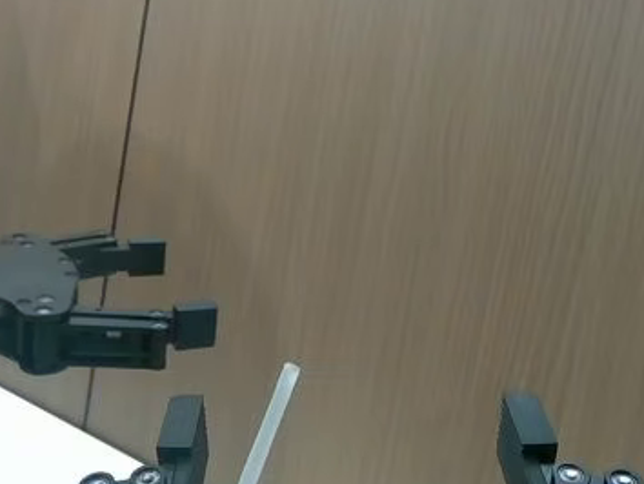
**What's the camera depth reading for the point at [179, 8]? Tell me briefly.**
It's 65.9 cm away.

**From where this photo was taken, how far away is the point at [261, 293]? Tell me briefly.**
Close to 60.7 cm.

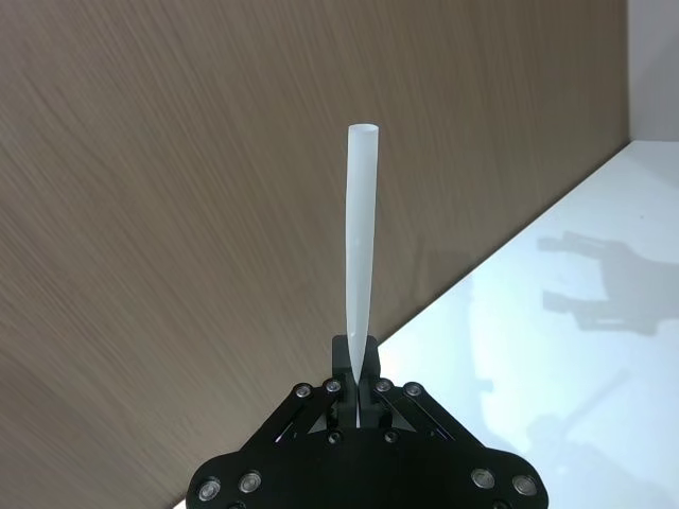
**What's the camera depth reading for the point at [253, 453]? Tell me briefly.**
It's 12.8 cm away.

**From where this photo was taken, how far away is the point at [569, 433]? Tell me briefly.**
Close to 32.8 cm.

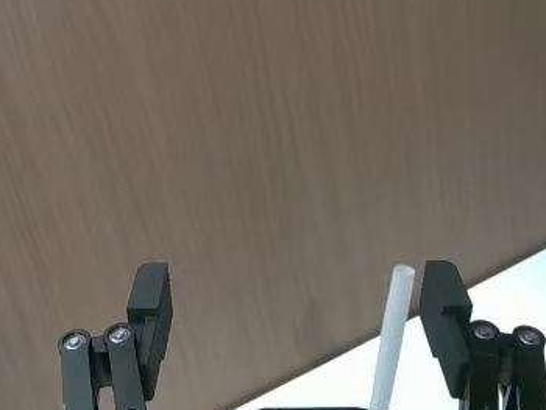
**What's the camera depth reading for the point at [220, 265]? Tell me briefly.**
It's 44.7 cm away.

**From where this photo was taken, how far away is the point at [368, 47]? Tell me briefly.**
Close to 44.7 cm.

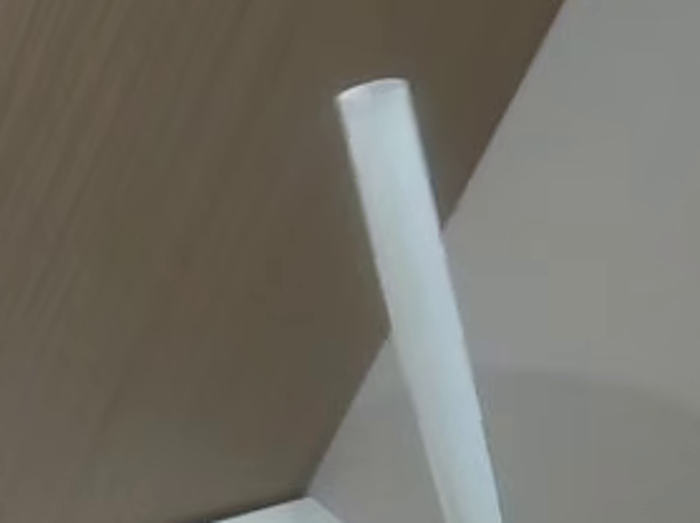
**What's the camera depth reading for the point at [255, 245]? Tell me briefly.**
It's 60.1 cm away.

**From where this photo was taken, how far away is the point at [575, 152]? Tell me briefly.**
Close to 70.9 cm.

